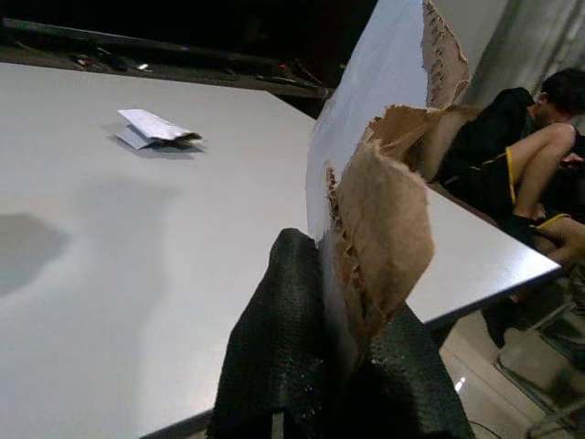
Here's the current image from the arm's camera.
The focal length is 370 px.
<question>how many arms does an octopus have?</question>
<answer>Eight</answer>
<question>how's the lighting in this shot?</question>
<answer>It's dim overall, with a dark background and soft shadows on the table.</answer>
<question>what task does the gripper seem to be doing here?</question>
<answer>Holding a torn piece of cardboard</answer>
<question>Can you see whether pixel column 193, row 413 or pixel column 68, row 269 is farther from the camera?</question>
<answer>pixel column 68, row 269</answer>
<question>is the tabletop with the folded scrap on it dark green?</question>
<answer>No, the tabletop is white.</answer>
<question>how far between pixel column 68, row 269 and the person at pixel column 521, row 155
(in inches) Number only.</question>
<answer>57.8</answer>
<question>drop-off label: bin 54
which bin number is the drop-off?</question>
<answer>The drop-off is bin 54.</answer>
<question>I'd like the distance from the camera to the person at pixel column 521, row 155. (in inches) Number only.</question>
<answer>51.2</answer>
